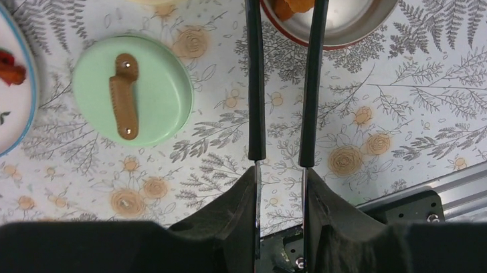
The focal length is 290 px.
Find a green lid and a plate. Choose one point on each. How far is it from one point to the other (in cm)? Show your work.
Green lid: pixel (162, 85), depth ≈ 26.5 cm
Plate: pixel (17, 97), depth ≈ 27.8 cm
Gap across the image ≈ 14.8 cm
Depth gap = 27.8 - 26.5 = 1.3 cm
Distance = √(gap across the image² + depth gap²) = √(14.8² + 1.3²) = 14.9 cm
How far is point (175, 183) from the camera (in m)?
0.333
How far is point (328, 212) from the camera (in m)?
0.086
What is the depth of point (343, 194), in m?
0.347
